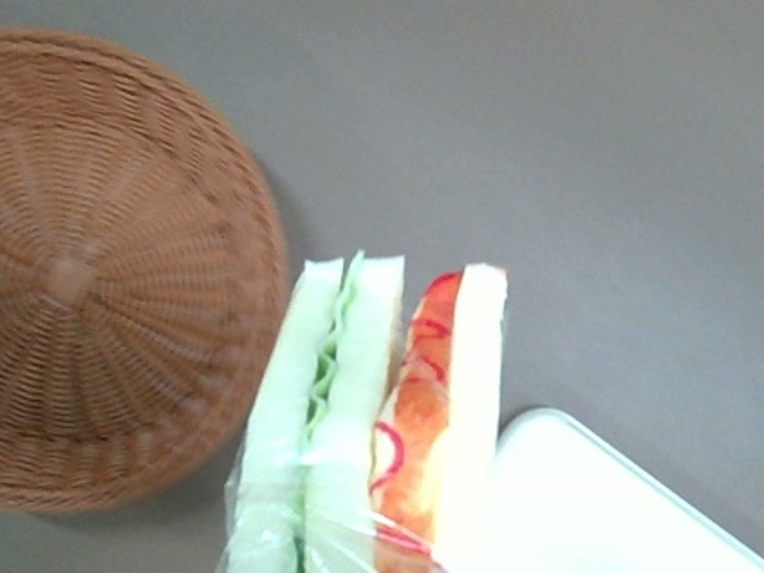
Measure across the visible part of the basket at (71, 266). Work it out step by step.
True size ≈ 29.1 cm
Opposite edges: (69, 33), (69, 510)
Size in pixels = 510 - 33 = 477 px
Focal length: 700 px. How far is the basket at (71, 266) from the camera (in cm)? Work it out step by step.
Distance from the camera = focal length * true size / size in pixels = 700 * 29.1 / 477 = 42.7 cm
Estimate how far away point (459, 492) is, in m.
0.108
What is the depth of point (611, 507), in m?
0.527
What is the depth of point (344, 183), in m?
0.492
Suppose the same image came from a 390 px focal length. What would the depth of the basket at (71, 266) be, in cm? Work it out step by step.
Distance from the camera = focal length * true size / size in pixels = 390 * 29.1 / 477 = 23.8 cm
